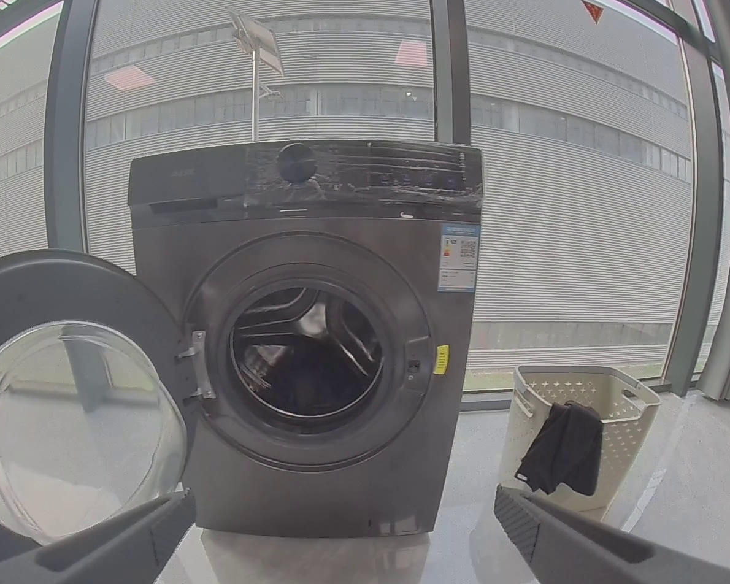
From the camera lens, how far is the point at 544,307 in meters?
1.281

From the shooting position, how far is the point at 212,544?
1.841 feet

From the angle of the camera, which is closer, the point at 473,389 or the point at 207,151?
the point at 207,151

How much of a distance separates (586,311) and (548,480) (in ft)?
3.211

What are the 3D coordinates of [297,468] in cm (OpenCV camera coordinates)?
(-13.3, 35.5, 57.1)

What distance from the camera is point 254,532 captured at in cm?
59.7

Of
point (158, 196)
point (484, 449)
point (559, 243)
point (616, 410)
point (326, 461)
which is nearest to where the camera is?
point (158, 196)

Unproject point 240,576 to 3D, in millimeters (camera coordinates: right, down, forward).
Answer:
(-263, 611, 490)

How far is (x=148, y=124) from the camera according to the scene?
1016mm

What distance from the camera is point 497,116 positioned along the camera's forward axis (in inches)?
44.08

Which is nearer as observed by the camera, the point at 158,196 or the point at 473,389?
the point at 158,196

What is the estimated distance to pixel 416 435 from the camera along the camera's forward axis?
0.574 meters

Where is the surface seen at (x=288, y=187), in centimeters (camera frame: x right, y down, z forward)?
(-11.3, -15.9, 46.6)

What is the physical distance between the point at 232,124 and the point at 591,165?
144.7cm

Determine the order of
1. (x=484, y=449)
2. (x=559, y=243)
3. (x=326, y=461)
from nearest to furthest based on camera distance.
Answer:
(x=326, y=461) → (x=484, y=449) → (x=559, y=243)

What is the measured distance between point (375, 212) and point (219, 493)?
2.155 ft

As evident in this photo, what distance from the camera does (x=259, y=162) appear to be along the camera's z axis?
0.463m

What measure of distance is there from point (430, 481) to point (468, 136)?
1006 millimetres

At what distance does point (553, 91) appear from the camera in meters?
1.098

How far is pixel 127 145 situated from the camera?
1.016 metres

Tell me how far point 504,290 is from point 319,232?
99.1 centimetres

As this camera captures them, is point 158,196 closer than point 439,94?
Yes

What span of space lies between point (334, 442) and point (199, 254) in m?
0.422
